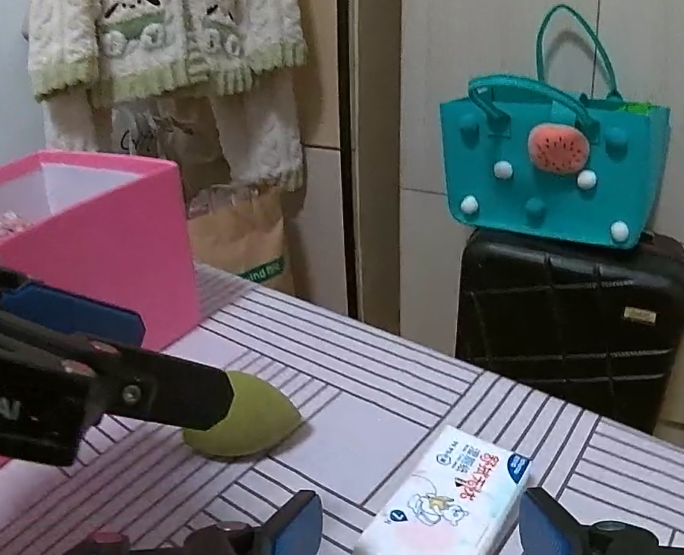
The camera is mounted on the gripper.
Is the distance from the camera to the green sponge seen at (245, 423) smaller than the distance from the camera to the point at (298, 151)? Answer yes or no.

yes

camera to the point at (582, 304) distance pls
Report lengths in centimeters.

75.5 cm.

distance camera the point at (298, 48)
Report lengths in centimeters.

Depth: 110.3 cm.

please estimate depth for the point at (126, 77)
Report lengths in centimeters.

Estimated at 92.7 cm.

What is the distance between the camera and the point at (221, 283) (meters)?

That's 0.424 m.

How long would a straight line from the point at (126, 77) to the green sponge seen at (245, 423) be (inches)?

Just about 34.5 in.

